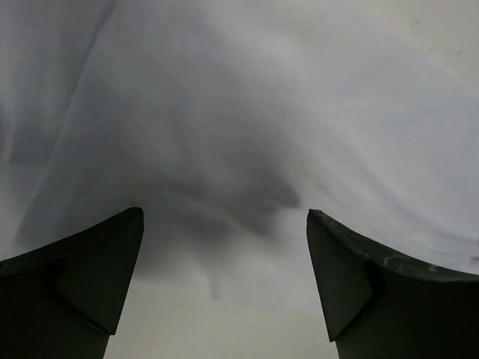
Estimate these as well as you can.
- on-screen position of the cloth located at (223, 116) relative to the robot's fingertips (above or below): above
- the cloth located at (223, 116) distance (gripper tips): 4.9 centimetres
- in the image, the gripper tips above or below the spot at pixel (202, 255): above
